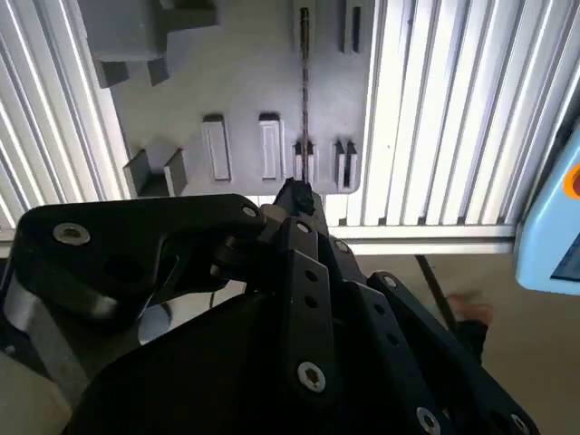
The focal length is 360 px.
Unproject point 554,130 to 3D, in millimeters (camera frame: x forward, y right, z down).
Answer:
(309, 231, -76)

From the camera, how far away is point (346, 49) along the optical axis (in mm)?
266

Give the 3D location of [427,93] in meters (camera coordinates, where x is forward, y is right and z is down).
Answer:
(0.297, 0.115, -0.103)

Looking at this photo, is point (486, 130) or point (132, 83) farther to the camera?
point (486, 130)

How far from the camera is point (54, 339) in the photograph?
0.212 ft

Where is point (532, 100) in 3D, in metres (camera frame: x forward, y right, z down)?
(0.297, 0.204, -0.098)

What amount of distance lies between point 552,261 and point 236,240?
1.182 ft

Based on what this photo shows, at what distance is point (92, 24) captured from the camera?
14.6 centimetres

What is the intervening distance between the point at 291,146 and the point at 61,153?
0.213 meters

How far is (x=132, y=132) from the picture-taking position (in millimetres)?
309

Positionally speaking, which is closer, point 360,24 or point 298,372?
point 298,372

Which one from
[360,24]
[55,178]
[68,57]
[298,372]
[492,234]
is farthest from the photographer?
[492,234]

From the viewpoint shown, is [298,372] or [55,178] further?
[55,178]

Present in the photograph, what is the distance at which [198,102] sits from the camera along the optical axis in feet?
0.968

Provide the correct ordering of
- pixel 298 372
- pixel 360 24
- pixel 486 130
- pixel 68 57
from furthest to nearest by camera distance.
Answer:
pixel 486 130 → pixel 68 57 → pixel 360 24 → pixel 298 372

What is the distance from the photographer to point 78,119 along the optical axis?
0.314m

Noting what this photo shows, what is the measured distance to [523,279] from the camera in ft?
1.159

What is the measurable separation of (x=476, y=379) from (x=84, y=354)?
0.274 ft

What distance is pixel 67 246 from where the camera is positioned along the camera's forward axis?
2.69 inches

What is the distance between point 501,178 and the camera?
13.18 inches

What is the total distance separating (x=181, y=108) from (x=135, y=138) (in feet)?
0.170

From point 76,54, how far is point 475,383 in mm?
339

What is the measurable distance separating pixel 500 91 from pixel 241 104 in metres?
0.214
